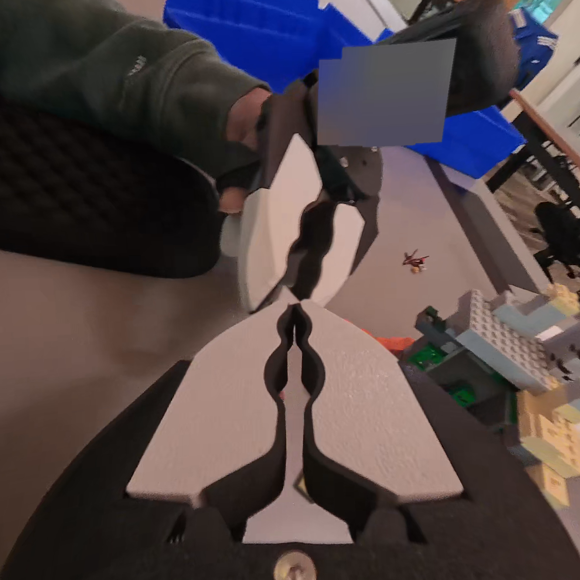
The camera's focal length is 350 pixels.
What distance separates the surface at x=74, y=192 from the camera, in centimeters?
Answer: 24.0
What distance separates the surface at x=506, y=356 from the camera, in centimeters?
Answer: 21.0
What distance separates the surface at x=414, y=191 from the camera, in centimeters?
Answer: 57.5
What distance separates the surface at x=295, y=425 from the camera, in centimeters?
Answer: 22.5
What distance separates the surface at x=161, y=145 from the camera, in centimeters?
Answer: 28.6
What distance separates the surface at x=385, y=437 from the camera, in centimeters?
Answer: 7.1
